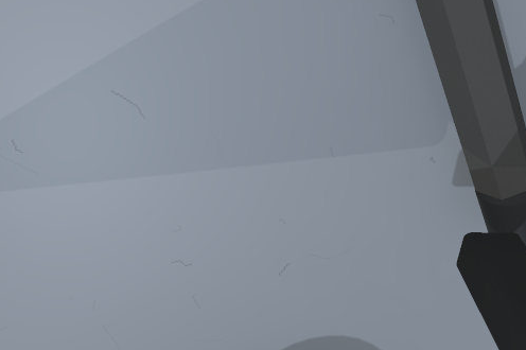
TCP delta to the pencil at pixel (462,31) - Right 0.042 metres, up 0.034 metres, forward 0.005 metres
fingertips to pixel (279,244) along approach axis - 0.013 metres
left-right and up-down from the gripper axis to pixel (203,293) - Right 0.005 metres, down 0.021 metres
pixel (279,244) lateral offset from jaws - Right 0.019 metres
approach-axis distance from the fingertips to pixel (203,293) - 0.012 metres
